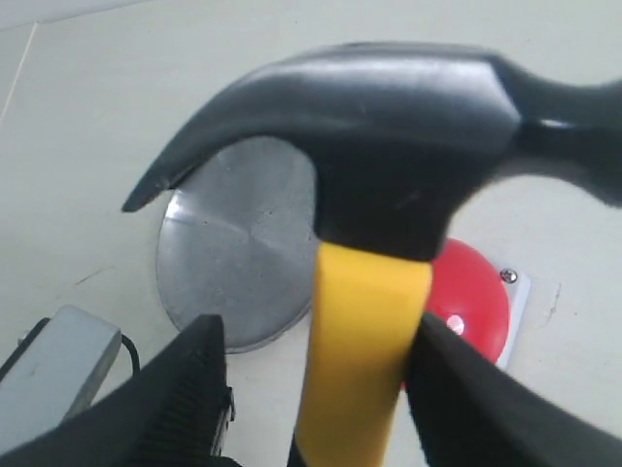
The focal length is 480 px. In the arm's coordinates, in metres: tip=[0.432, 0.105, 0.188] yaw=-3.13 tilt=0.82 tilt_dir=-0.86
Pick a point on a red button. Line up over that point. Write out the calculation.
Red button: at (471, 293)
Where the gripper would land: (485, 344)
Error right in the picture ≈ -0.004 m
Error up in the picture ≈ 0.026 m
Picture right, in the arm's axes = (cos(yaw), sin(yaw)) = (cos(-3.13), sin(-3.13)) = (-1.000, -0.012)
Picture up, in the arm's axes = (-sin(yaw), cos(yaw)) = (0.012, -1.000)
Move = error right × picture right + error up × picture up = -0.004 × (-1.000, -0.012) + 0.026 × (0.012, -1.000) = (0.004, -0.026) m
New position = tip + move = (0.432, 0.105) + (0.004, -0.026) = (0.436, 0.079) m
Length of the move = √(0.004² + (-0.026)²) = 0.026 m
Lined up already (within 0.02 m)? 0.026 ≥ 0.02, so no
